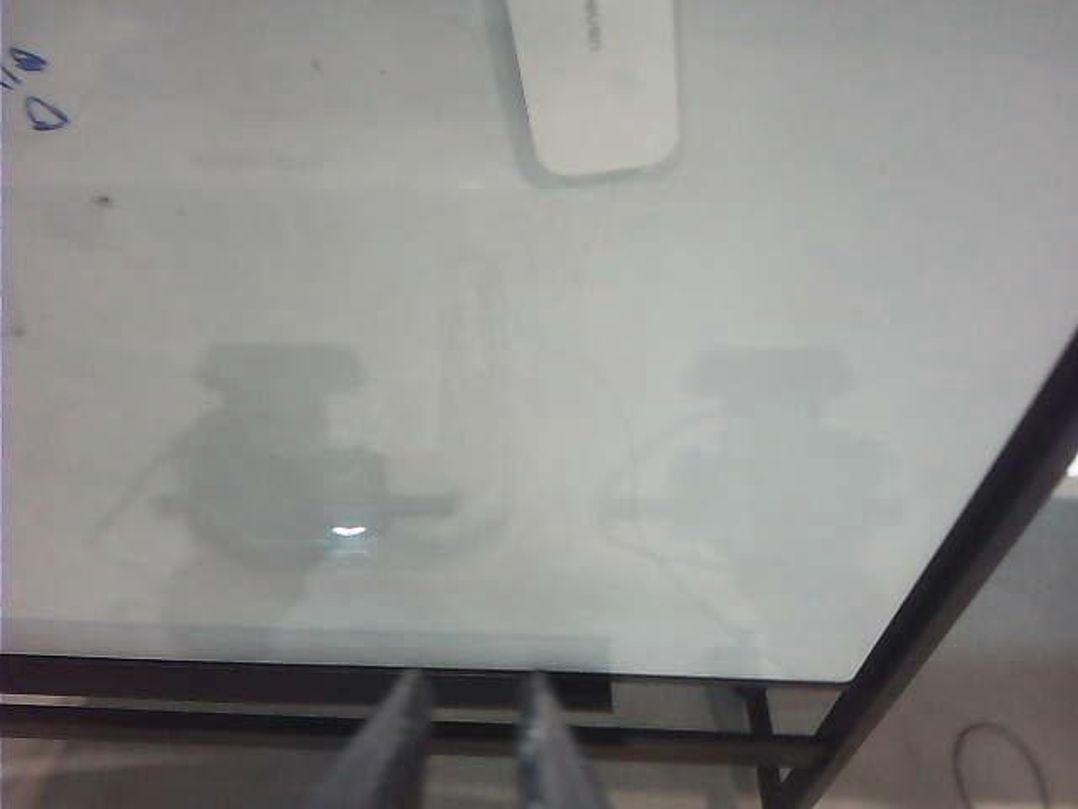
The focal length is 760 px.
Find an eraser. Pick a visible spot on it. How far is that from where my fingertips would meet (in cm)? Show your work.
Where the fingertips would meet: at (477, 700), depth ≈ 9.6 cm
Eraser: at (598, 86), depth ≈ 33.2 cm
Forward = object depth - fingertip depth = 33.2 - 9.6 = 23.6 cm
Right of the fingertips ≈ 3.1 cm
Down from the fingertips ≈ -17.3 cm
Straight-line distance = √(forward² + right² + down²) = √(23.6² + 3.1² + (-17.3)²) = 29.4 cm
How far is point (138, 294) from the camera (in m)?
0.409
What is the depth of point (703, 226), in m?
0.381
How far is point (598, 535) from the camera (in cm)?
55.1
